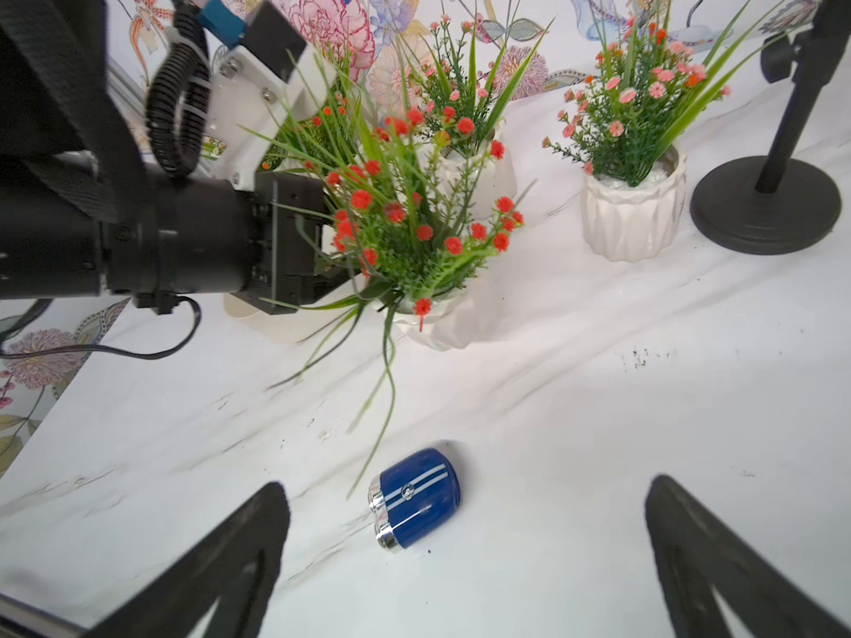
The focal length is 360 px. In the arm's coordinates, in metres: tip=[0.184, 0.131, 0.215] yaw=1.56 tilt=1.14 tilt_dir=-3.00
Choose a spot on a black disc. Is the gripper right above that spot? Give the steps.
Black disc: at (752, 222)
Spot straight below the gripper: (558, 563)
Error right in the picture ≈ 0.213 m
Error up in the picture ≈ 0.236 m
Picture right, in the arm's axes = (cos(yaw), sin(yaw)) = (cos(1.56), sin(1.56)) = (0.011, 1.000)
Picture up, in the arm's axes = (-sin(yaw), cos(yaw)) = (-1.000, 0.011)
Move = error right × picture right + error up × picture up = 0.213 × (0.011, 1.000) + 0.236 × (-1.000, 0.011) = (-0.234, 0.216) m
Target = tip + move = (0.184, 0.131) + (-0.234, 0.216) = (-0.050, 0.347) m
Distance to move = √((-0.234)² + 0.216²) = 0.318 m
Lined up (within 0.02 m)? 0.318 ≥ 0.02, so no
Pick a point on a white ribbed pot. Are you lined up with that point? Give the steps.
White ribbed pot: at (631, 218)
Spot straight below the gripper: (558, 563)
Error right in the picture ≈ 0.108 m
Error up in the picture ≈ 0.236 m
Picture right, in the arm's axes = (cos(yaw), sin(yaw)) = (cos(1.56), sin(1.56)) = (0.011, 1.000)
Picture up, in the arm's axes = (-sin(yaw), cos(yaw)) = (-1.000, 0.011)
Move = error right × picture right + error up × picture up = 0.108 × (0.011, 1.000) + 0.236 × (-1.000, 0.011) = (-0.235, 0.111) m
Target = tip + move = (0.184, 0.131) + (-0.235, 0.111) = (-0.051, 0.242) m
Distance to move = √((-0.235)² + 0.111²) = 0.260 m
Lined up (within 0.02 m)? 0.260 ≥ 0.02, so no
